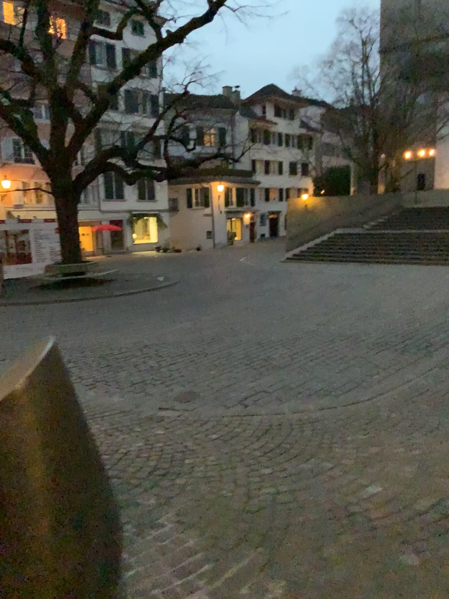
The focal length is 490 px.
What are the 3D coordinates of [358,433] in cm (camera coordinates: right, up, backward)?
(113, -118, -414)

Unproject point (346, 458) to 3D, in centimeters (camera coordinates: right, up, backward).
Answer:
(90, -121, -360)

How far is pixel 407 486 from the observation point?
308cm

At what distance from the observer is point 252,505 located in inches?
116

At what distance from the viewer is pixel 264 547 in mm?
2488

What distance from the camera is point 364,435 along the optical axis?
4.07m

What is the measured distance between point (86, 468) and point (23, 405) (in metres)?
0.39

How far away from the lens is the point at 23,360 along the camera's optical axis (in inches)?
68.2

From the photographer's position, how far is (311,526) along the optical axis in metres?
2.68

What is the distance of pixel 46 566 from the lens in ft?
5.13

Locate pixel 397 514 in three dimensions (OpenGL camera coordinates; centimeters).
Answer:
(97, -123, -275)

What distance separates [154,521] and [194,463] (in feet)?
2.80

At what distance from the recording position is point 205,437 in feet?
13.6

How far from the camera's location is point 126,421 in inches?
180

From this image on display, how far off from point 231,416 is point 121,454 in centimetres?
133
